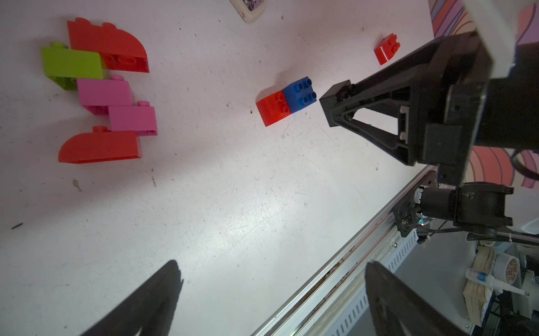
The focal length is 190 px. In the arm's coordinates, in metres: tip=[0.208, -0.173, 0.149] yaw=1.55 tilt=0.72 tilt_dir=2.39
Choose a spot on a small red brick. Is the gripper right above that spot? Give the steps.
Small red brick: pixel (386, 48)
Where the gripper would land: (209, 218)
Offset right in the picture ≈ 0.328 m
Offset up in the picture ≈ 0.277 m
Picture right, in the arm's axes = (cos(yaw), sin(yaw)) = (cos(1.55), sin(1.55)) = (0.021, 1.000)
Picture up, in the arm's axes = (-sin(yaw), cos(yaw)) = (-1.000, 0.021)
Move = offset right * picture right + offset up * picture up = 0.328 * (0.021, 1.000) + 0.277 * (-1.000, 0.021) = (-0.270, 0.334) m
Goal = tip + move = (0.208, -0.173) + (-0.270, 0.334) = (-0.062, 0.161) m
Distance to move = sqrt((-0.270)^2 + 0.334^2) = 0.429 m
Lined up (within 0.02 m)? 0.429 >= 0.02, so no
